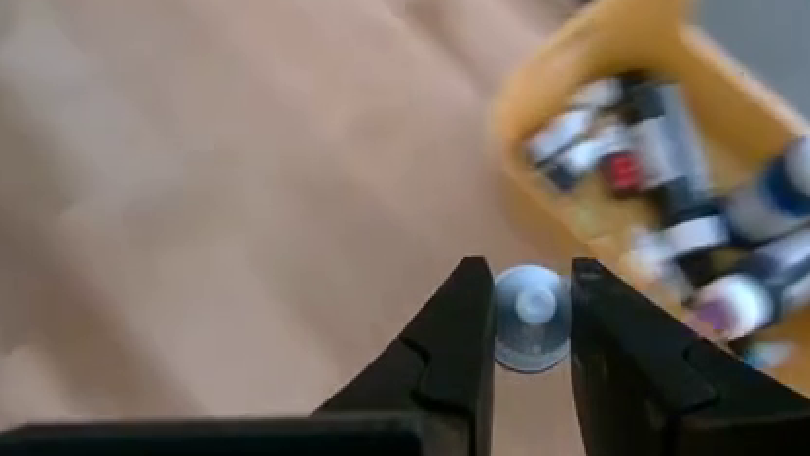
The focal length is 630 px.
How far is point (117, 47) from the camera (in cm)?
36.9
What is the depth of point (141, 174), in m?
0.34
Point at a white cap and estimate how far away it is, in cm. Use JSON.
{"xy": [733, 308], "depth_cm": 29.3}
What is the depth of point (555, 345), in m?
0.10
